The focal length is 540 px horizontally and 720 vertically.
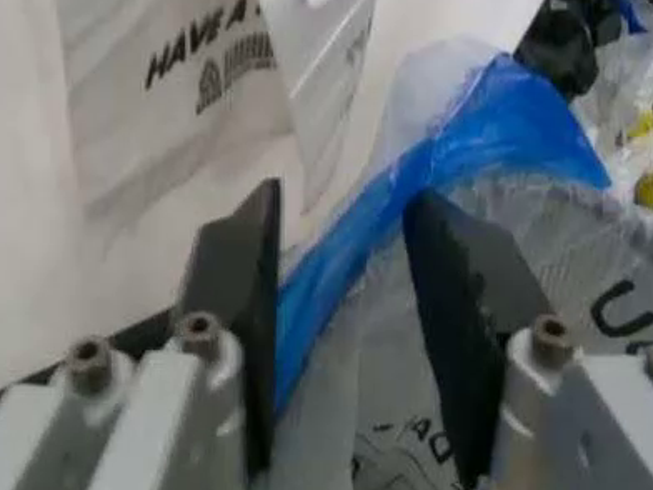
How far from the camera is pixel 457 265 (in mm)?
106

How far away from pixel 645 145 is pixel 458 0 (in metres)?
0.536

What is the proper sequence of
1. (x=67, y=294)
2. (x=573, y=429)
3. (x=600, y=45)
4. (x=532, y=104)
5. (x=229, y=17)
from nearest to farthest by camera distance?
(x=573, y=429), (x=532, y=104), (x=229, y=17), (x=67, y=294), (x=600, y=45)

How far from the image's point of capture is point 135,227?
44.0 cm

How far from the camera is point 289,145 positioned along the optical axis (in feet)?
1.682

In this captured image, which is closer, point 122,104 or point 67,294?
point 122,104

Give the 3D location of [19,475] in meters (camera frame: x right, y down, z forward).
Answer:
(-0.038, 0.022, 0.066)

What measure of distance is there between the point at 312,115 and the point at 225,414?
0.297m

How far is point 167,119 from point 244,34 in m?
0.073

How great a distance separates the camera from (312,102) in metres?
0.362

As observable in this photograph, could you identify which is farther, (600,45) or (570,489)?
(600,45)

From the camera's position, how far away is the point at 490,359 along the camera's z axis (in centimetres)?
8.9

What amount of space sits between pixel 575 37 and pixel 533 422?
34.47 inches

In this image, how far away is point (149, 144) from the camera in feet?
1.181

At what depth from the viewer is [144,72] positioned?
32.2cm

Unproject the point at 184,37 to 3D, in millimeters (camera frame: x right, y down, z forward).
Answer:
(-91, -100, 338)

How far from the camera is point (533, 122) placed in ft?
0.643

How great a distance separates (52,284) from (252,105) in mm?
192

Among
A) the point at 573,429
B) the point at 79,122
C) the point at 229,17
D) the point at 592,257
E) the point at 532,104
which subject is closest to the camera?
the point at 573,429

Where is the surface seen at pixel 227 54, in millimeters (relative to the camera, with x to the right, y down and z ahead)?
(-71, -103, 382)

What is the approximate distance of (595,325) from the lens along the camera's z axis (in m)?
0.264

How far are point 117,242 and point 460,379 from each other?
0.389m

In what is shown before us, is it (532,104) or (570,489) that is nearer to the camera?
(570,489)
